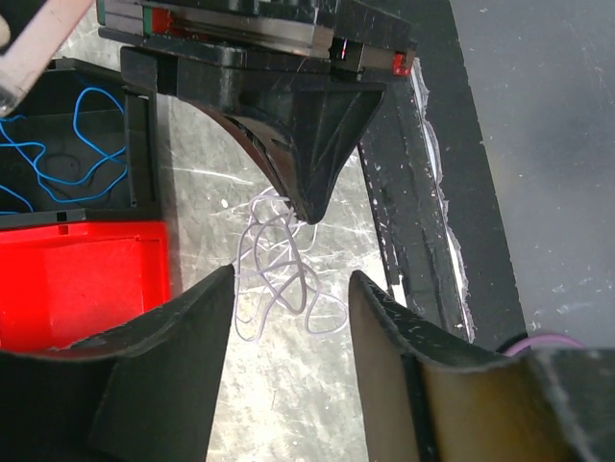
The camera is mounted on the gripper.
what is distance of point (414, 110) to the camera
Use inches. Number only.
14.1
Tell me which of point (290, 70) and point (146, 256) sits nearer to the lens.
point (290, 70)
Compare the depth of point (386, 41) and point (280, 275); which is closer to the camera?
point (386, 41)
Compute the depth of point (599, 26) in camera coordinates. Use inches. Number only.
14.2
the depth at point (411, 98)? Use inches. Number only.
14.1
